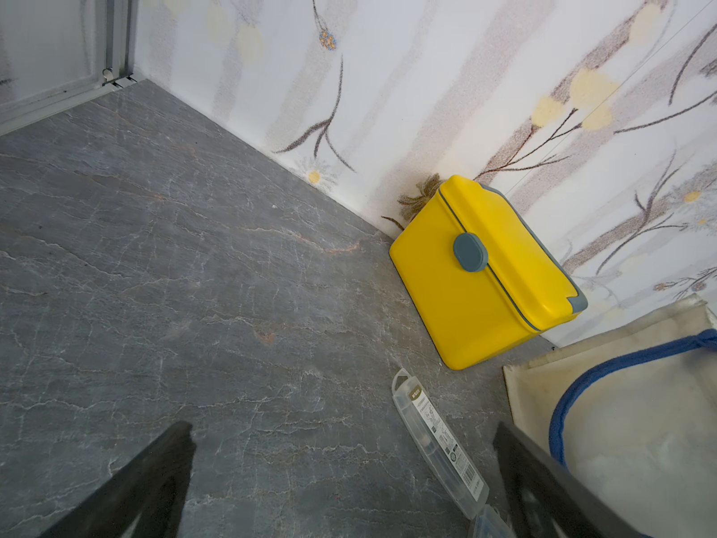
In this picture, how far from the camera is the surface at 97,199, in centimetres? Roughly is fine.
26

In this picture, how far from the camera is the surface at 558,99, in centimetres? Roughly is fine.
43

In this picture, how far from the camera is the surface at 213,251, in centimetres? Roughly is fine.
30

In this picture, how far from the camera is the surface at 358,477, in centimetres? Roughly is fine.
26

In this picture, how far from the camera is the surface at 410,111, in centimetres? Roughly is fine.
44

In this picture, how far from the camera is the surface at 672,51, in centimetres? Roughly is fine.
39

